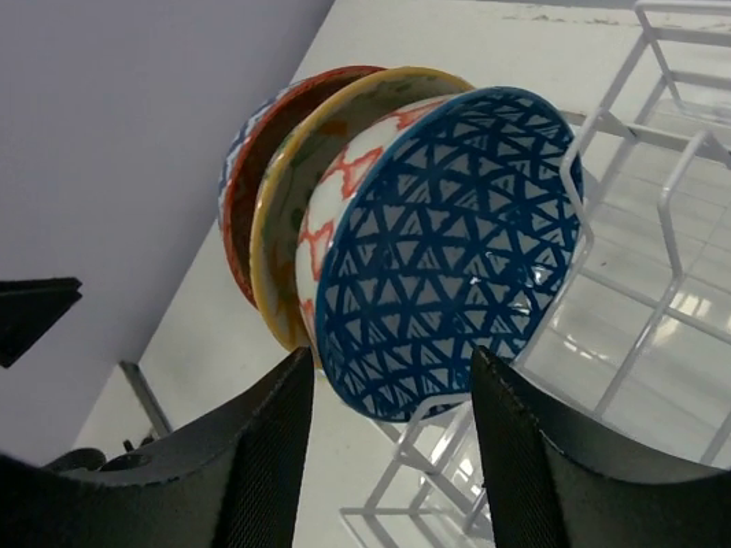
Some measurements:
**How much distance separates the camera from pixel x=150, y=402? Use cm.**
85.6 centimeters.

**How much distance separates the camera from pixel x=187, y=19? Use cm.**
81.3 centimeters.

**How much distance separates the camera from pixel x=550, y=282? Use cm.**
22.1 centimeters.

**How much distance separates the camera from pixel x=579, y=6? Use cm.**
54.1 centimeters.

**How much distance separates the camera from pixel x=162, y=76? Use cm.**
82.3 centimeters.

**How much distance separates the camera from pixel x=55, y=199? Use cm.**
80.3 centimeters.

